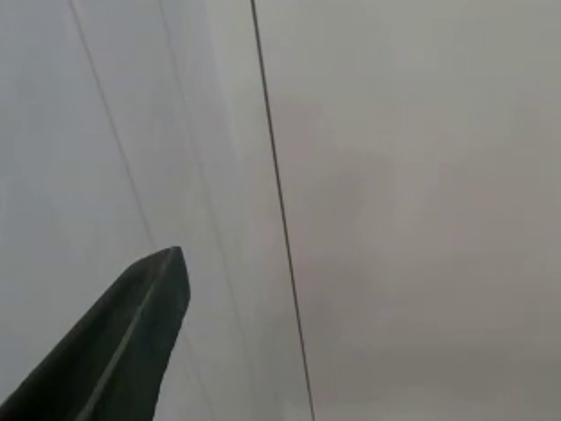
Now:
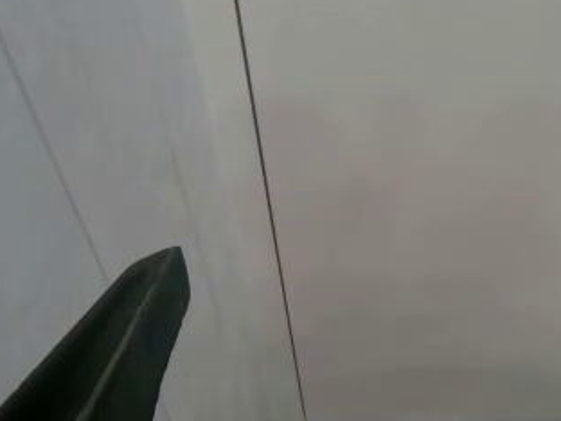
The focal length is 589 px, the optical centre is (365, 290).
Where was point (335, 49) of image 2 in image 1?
[343, 144]
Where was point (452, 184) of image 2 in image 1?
[437, 241]
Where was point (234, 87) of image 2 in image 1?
[263, 171]
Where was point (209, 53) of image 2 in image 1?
[244, 147]
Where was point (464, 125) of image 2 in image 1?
[446, 198]
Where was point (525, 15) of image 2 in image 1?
[491, 121]
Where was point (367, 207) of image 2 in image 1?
[368, 259]
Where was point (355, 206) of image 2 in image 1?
[358, 258]
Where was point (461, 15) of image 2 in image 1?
[441, 121]
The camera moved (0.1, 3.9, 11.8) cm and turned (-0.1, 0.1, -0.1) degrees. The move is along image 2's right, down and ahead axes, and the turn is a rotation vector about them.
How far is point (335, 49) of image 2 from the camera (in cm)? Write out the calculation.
Same point in image 1: (343, 144)
Lens distortion: small
Corrected for the turn = (343, 144) rotated by (0.1, -0.1, 0.1) degrees = (342, 143)
Parallax in y = 143 - 49 = 94 px
Pixels from centre = 143 - 290 = -147 px
Depth = (focal length * move down - pixels from centre * move ahead) / parallax = (589 * 3.9 - (-147) * 11.8) / 94 = (2297.1 - (-1734.6)) / 94 = 4031.7 / 94 = 42.9 cm
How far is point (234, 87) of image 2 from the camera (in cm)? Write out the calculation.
Same point in image 1: (263, 171)
Lens distortion: small
Corrected for the turn = (263, 171) rotated by (0.1, -0.1, 0.1) degrees = (262, 170)
Parallax in y = 170 - 87 = 83 px
Pixels from centre = 170 - 290 = -120 px
Depth = (focal length * move down - pixels from centre * move ahead) / parallax = (589 * 3.9 - (-120) * 11.8) / 83 = (2297.1 - (-1416)) / 83 = 3713.1 / 83 = 44.7 cm
